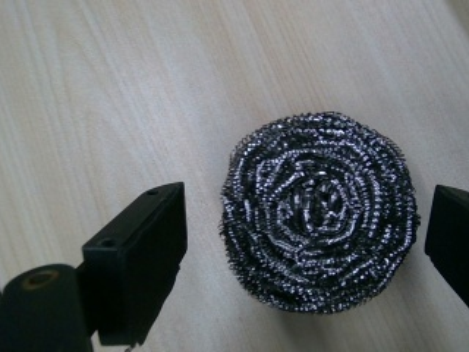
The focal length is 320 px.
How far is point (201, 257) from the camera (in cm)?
12.8
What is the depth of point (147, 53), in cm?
13.4
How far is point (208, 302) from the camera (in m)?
0.13
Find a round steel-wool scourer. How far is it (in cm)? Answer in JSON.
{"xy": [320, 222], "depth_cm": 8.7}
